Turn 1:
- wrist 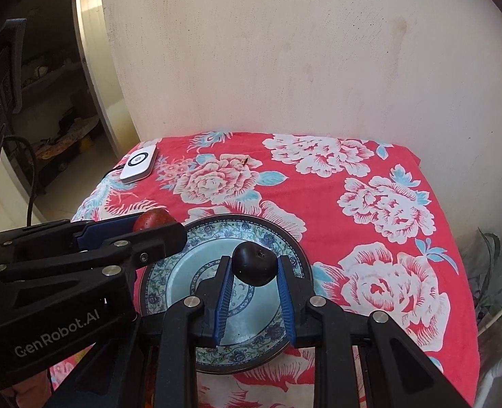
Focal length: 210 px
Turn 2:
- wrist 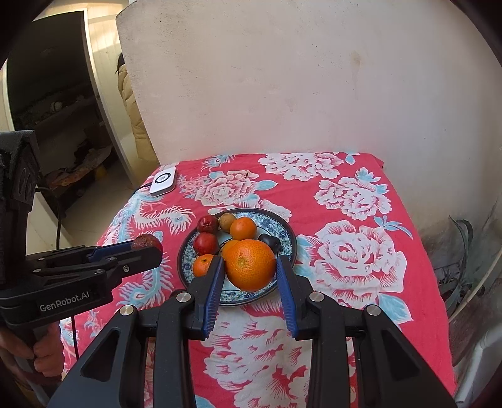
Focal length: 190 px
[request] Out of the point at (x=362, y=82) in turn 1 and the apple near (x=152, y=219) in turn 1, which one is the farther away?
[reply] the point at (x=362, y=82) in turn 1
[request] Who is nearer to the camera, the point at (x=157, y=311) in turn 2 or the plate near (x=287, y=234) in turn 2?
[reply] the point at (x=157, y=311) in turn 2
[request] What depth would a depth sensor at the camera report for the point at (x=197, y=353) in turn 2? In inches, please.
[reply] around 5.9 in
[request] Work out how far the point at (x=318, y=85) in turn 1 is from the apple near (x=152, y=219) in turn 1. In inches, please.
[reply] around 11.7 in
